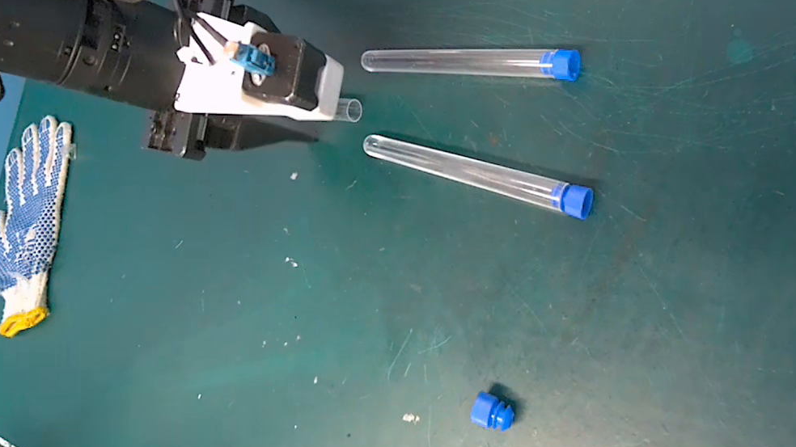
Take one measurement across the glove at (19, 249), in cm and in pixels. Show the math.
Physical size ≈ 22.4 cm
Edges: (7, 337), (38, 123)
Size in the image = √((38 - 7)² + (337 - 123)²) = 216 px
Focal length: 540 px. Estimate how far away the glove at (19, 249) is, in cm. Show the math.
Depth = focal length · physical size / size in the image = 540 · 22.4 / 216 = 56.0 cm
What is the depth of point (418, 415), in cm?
32.1
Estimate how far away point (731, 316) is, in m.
0.254
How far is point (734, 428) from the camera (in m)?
0.244
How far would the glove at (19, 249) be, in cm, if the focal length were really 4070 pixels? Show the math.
Depth = focal length · physical size / size in the image = 4070 · 22.4 / 216 = 422.1 cm
